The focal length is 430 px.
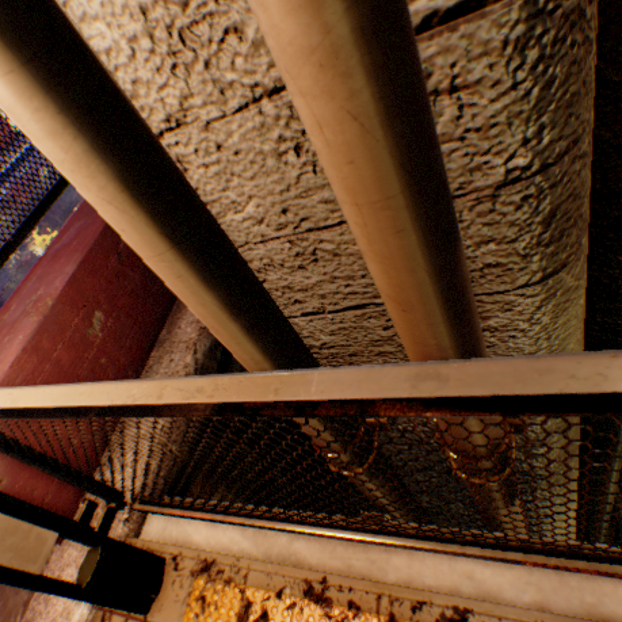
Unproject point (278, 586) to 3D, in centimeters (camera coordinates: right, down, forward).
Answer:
(-14, 112, 171)

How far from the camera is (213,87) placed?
106 cm

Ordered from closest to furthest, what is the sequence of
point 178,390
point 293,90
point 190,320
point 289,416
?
point 293,90, point 289,416, point 178,390, point 190,320

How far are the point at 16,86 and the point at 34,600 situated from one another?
7.96 feet

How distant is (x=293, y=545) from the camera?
1.88 metres

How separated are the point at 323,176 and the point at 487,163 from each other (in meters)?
0.41

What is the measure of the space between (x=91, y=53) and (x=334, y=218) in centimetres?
72

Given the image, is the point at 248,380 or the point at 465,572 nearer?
the point at 248,380

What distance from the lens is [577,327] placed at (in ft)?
5.58

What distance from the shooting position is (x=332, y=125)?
682mm

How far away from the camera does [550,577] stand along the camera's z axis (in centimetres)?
148

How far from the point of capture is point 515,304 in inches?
56.9

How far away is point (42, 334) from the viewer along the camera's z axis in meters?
2.26

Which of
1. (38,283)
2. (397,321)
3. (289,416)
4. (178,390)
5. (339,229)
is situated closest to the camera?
(289,416)

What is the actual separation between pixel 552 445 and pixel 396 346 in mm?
1104

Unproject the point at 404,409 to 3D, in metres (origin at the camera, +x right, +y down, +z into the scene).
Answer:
(0.16, 0.18, 0.76)

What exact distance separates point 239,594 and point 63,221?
23.0 ft

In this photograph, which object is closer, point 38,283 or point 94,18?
point 94,18

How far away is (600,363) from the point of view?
64 cm

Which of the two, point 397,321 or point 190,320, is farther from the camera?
point 190,320

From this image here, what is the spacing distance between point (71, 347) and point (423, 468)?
84.2 inches

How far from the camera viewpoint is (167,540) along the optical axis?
2140 millimetres

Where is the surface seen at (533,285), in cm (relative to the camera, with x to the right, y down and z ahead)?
(68, -8, 138)
